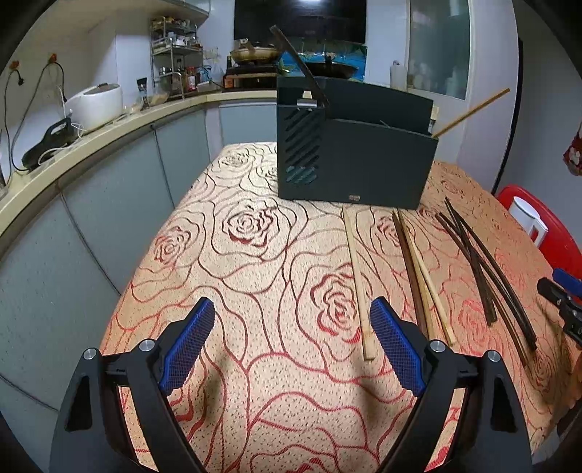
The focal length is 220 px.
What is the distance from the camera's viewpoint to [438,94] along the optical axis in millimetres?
781

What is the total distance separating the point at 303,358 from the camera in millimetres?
141

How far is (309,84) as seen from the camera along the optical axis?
0.196 meters

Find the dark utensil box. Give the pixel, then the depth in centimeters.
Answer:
(357, 160), 25.4 centimeters

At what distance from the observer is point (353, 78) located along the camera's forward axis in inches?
47.38

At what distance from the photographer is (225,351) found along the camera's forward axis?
142 millimetres

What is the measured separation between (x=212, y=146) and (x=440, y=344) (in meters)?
1.260

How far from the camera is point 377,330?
10.5cm

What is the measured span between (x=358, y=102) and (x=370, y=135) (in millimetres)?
55

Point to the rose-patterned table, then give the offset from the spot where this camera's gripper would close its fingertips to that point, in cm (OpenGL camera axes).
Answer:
(236, 255), offset (-5.3, 2.1, -8.8)

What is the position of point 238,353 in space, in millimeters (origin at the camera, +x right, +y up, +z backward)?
(-37, -80, -142)

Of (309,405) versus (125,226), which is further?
(125,226)

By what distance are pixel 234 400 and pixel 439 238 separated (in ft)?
0.931

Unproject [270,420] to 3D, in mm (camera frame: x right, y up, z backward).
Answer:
(-13, -111, -106)

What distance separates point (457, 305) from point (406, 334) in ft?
0.482

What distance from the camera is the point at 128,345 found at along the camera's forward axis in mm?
133

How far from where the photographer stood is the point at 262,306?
17.4 cm

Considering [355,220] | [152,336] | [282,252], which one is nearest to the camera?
[152,336]

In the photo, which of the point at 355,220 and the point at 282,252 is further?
the point at 355,220
